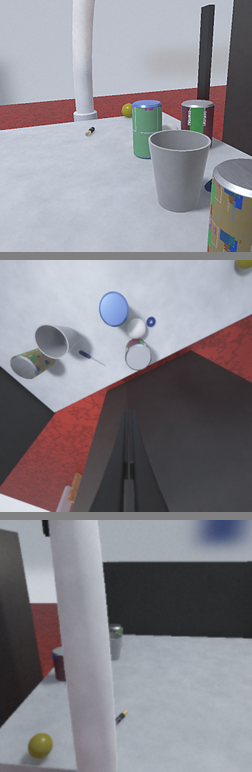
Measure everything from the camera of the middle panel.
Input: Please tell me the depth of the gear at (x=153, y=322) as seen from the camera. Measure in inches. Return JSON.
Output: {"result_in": 14}
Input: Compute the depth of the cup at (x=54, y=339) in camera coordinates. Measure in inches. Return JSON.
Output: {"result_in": 15}
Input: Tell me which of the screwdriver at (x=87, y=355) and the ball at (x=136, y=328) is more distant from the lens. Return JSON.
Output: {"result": "screwdriver"}
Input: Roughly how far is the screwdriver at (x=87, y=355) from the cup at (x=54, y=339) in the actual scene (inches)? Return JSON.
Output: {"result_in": 4}
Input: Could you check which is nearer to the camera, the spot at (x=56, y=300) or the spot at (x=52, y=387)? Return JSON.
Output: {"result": "spot at (x=56, y=300)"}
